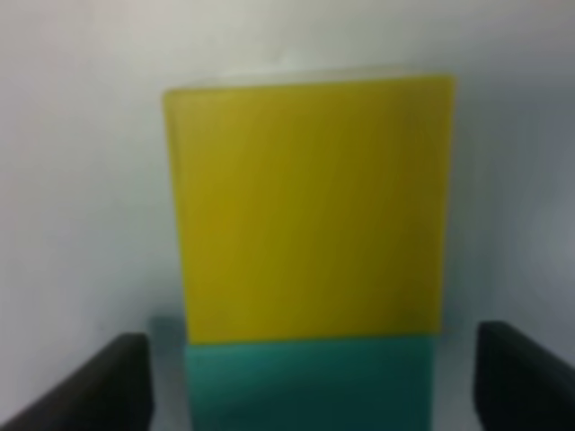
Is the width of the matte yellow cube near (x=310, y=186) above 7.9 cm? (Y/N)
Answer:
N.
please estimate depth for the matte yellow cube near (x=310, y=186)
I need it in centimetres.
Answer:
Looks like 8.5 cm.
